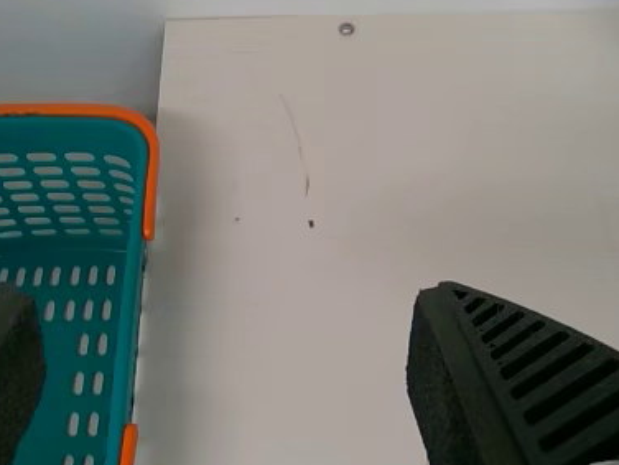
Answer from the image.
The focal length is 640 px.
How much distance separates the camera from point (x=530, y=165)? 53.8cm
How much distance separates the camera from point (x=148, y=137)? 46.7cm
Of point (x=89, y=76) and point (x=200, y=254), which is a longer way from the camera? Point (x=89, y=76)
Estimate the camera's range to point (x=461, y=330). 10.6cm
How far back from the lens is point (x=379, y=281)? 48.5cm
